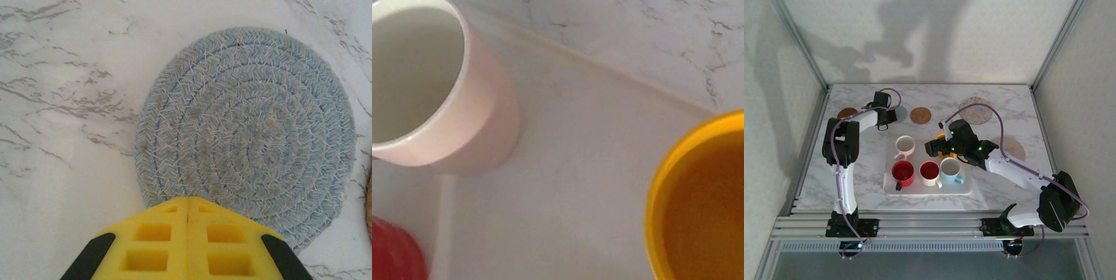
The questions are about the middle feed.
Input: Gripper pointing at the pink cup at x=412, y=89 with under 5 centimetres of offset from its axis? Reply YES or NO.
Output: NO
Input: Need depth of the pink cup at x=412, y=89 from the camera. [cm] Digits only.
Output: 26.2
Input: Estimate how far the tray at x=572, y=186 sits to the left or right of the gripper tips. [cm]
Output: right: 0.5
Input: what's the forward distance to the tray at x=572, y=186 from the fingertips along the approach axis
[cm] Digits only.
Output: 15.0
